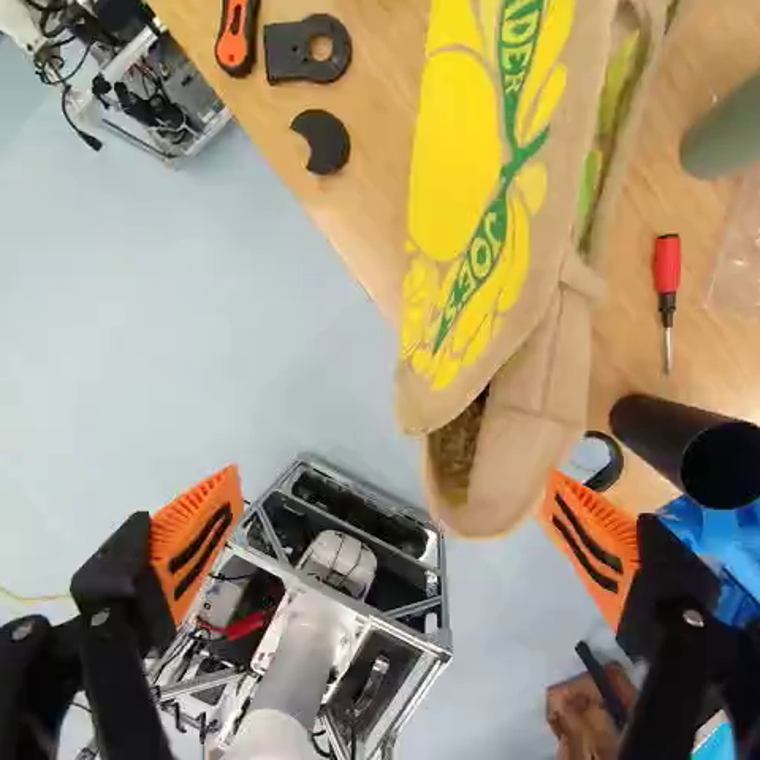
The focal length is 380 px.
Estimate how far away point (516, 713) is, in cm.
148.1
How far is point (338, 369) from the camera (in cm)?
128.4
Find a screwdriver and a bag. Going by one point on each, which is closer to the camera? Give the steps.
Screwdriver: at (667, 260), depth ≈ 45.0 cm
Bag: at (532, 87), depth ≈ 24.9 cm
Compare the depths: 24.9 < 45.0
Answer: bag
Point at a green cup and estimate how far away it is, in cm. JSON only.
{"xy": [748, 125], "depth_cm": 33.8}
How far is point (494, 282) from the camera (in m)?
0.283
